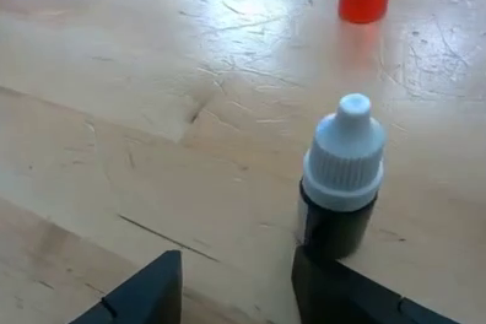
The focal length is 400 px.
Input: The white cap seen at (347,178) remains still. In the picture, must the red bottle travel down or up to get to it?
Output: Down
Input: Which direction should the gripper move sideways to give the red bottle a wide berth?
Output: Left
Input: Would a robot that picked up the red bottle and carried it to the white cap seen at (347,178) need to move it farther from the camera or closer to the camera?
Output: Closer
